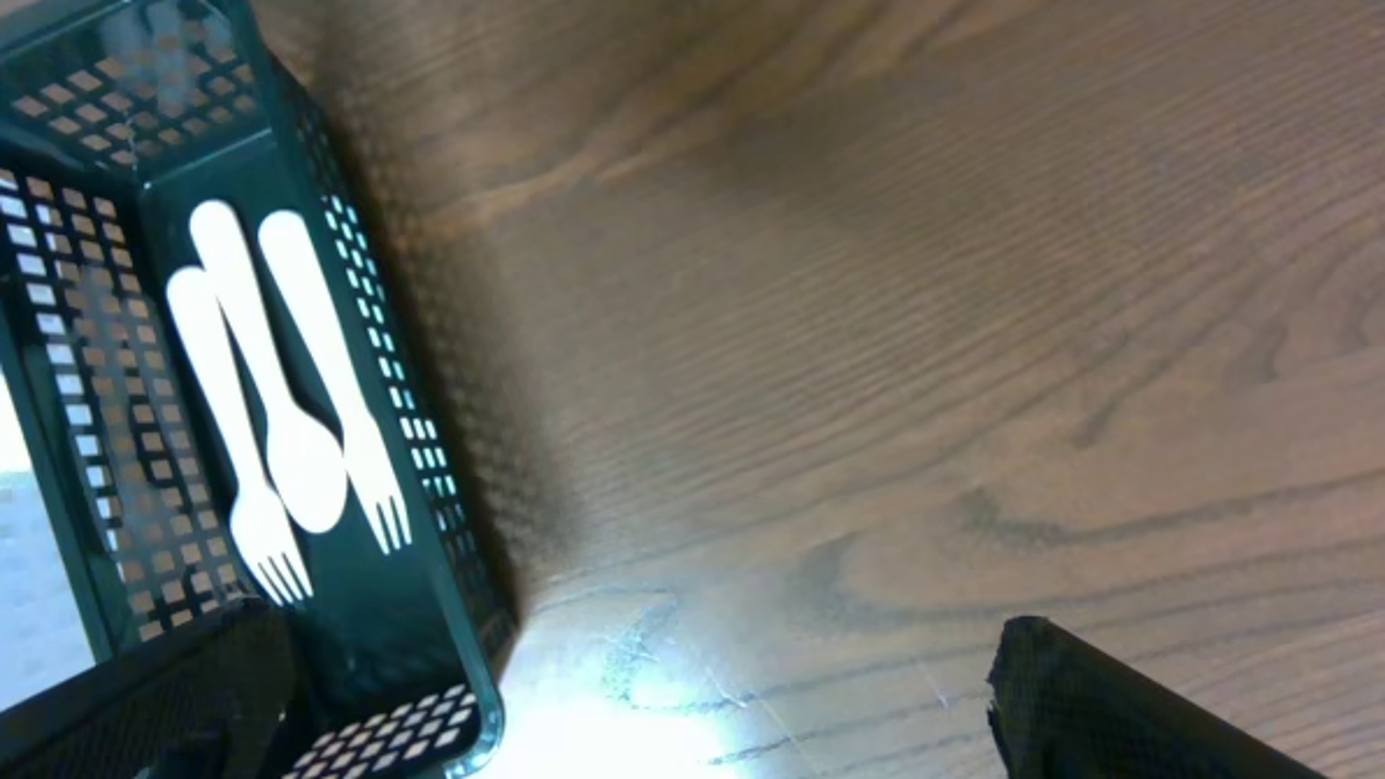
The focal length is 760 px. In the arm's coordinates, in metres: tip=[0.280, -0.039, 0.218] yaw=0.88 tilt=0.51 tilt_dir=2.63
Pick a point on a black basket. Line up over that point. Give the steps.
Black basket: pixel (126, 112)
Where the gripper would land: (690, 512)
Error right in the image ≈ -0.230 m
Error up in the image ≈ 0.163 m
Image right, in the arm's axes = (cos(yaw), sin(yaw)) = (cos(0.88), sin(0.88)) = (0.637, 0.771)
Image up, in the arm's axes = (-sin(yaw), cos(yaw)) = (-0.771, 0.637)
Move = error right × image right + error up × image up = -0.230 × (0.637, 0.771) + 0.163 × (-0.771, 0.637) = (-0.272, -0.073) m
Target = tip + move = (0.280, -0.039) + (-0.272, -0.073) = (0.008, -0.112) m
Length of the move = √((-0.272)² + (-0.073)²) = 0.282 m
Lined up already (within 0.02 m)? 0.282 ≥ 0.02, so no
